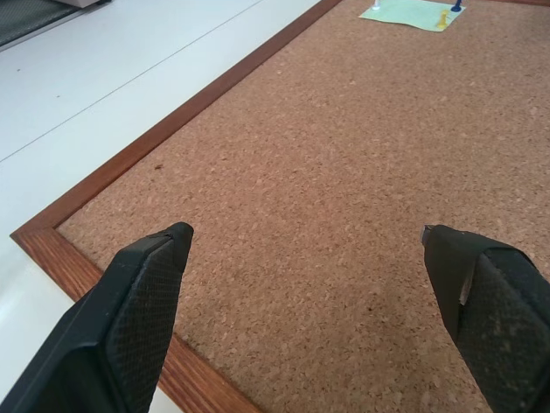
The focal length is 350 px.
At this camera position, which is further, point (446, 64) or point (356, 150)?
point (446, 64)

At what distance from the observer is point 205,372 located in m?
0.130

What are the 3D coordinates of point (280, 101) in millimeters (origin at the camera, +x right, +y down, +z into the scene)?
(4, -73, 239)

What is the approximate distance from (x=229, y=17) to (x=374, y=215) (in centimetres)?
31.8

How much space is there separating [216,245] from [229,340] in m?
0.048

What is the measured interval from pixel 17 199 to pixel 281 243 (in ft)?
0.644

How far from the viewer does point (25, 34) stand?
42.7 cm

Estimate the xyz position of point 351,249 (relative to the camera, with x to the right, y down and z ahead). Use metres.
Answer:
(0.035, 0.020, 0.156)

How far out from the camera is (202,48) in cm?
33.9

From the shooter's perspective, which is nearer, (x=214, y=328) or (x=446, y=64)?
(x=214, y=328)

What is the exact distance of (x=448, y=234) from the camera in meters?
0.092

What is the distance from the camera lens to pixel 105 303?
62mm

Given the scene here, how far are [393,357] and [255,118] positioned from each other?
0.544 feet

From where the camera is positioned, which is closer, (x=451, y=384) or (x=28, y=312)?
(x=451, y=384)

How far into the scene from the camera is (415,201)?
16.8 centimetres

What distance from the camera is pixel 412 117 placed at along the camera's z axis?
0.209 meters

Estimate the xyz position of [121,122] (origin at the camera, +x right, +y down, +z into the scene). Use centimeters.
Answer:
(-12.5, -6.9, 27.8)

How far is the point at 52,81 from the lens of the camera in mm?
341

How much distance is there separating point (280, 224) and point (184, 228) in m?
0.074

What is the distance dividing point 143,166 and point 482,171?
0.194 meters

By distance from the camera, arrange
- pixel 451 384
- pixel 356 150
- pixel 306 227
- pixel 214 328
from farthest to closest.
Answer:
pixel 356 150, pixel 306 227, pixel 214 328, pixel 451 384

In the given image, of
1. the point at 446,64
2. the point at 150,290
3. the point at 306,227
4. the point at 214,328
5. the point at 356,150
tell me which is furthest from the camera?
the point at 446,64

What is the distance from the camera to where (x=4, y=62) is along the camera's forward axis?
1.269 feet
